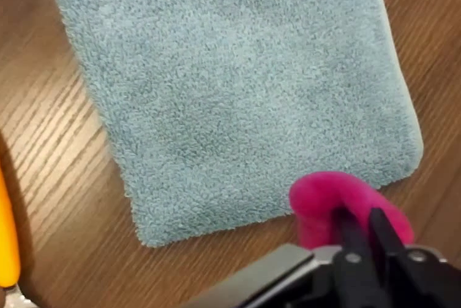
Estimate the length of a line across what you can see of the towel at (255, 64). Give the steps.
True size ≈ 16.6 cm
Opposite edges: (98, 111), (389, 26)
Size in pixels = sqrt((389 - 98)^2 + (111 - 26)^2) = 303 px
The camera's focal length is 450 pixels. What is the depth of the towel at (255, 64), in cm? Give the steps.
Distance = focal length * true size / size in pixels = 450 * 16.6 / 303 = 24.7 cm
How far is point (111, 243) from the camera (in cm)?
26.0
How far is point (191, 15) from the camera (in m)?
0.235
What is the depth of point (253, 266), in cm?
12.2
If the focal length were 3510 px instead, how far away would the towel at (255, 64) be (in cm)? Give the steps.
Distance = focal length * true size / size in pixels = 3510 * 16.6 / 303 = 192.3 cm
